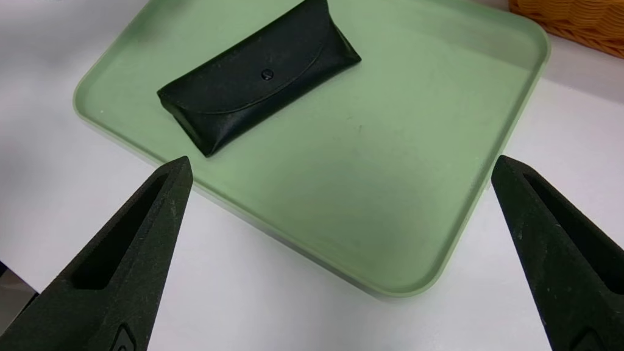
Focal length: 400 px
Along the camera's viewing axis, the orange-tan basket near [601, 12] is 0.294 m out.
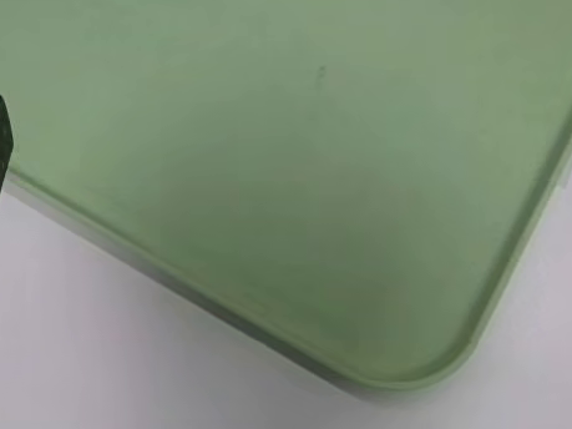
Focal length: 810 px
Along the camera's viewing axis, the bare green tray near [241, 77] is 0.363 m out.
